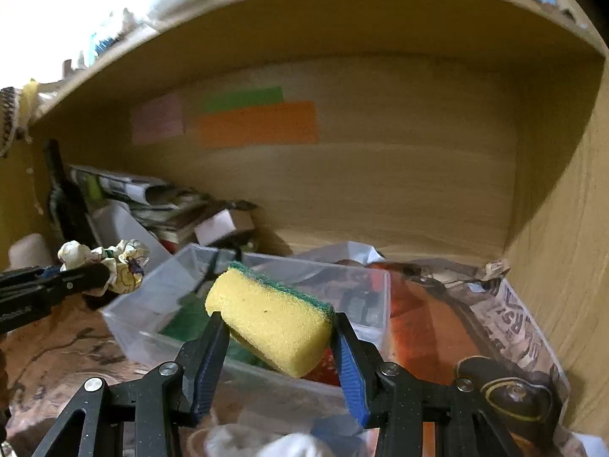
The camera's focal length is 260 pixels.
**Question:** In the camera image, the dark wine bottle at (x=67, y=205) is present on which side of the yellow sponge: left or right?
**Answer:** left

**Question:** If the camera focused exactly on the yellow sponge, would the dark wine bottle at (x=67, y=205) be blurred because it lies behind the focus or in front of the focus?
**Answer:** behind the focus

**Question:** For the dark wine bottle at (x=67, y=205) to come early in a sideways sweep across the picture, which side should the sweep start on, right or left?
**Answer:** left

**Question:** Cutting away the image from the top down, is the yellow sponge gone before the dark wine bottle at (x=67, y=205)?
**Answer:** no

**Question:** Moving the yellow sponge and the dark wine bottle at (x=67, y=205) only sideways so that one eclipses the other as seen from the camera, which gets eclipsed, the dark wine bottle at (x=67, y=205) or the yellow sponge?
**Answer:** the dark wine bottle

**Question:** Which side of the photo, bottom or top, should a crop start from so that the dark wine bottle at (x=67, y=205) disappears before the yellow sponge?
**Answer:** top

